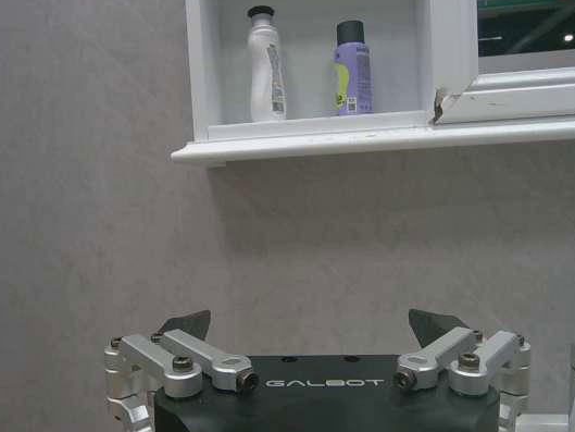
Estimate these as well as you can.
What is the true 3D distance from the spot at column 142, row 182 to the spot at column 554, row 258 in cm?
44 cm.

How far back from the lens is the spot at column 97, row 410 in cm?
50 cm.

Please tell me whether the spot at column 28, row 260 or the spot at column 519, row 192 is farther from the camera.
The spot at column 28, row 260.

